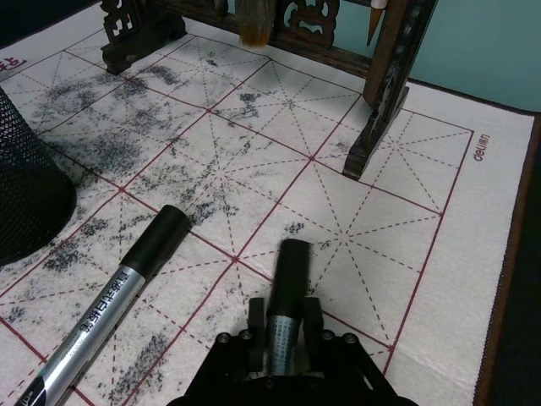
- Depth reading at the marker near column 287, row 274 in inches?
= 6.8
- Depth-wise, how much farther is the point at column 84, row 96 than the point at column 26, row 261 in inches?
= 3.9
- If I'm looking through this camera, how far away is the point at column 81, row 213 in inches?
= 8.8
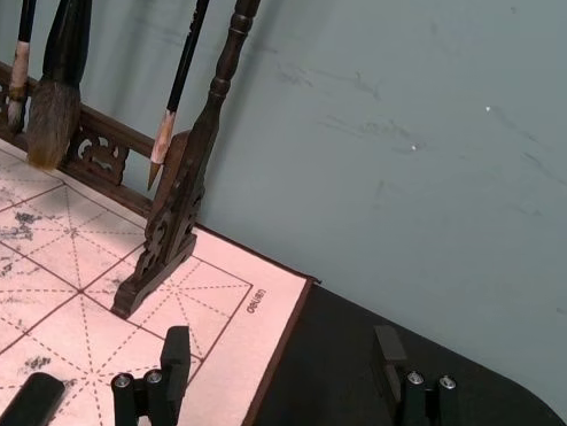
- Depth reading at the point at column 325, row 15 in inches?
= 14.0
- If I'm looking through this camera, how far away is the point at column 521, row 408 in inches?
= 14.7
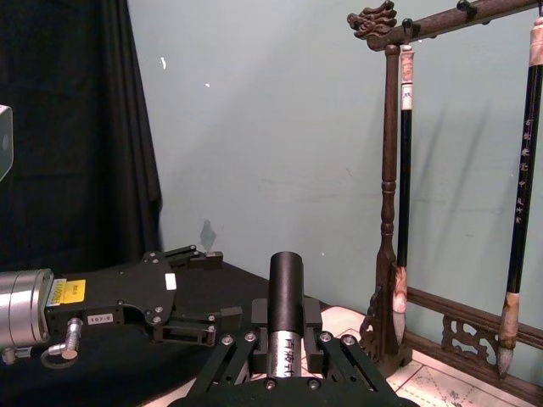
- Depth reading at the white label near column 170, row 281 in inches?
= 11.3
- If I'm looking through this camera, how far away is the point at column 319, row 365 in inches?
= 5.4
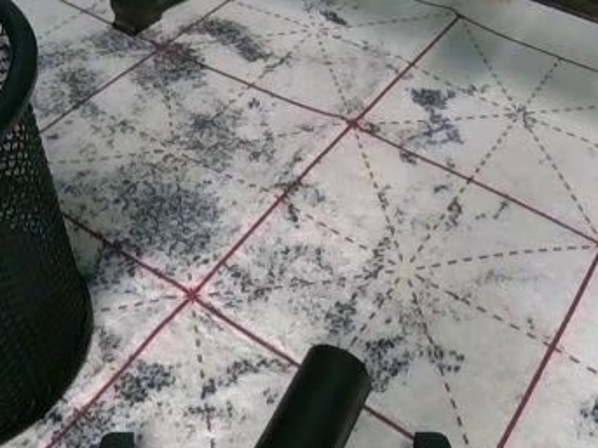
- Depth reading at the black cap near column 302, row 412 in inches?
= 7.0
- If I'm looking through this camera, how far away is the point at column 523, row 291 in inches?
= 8.9
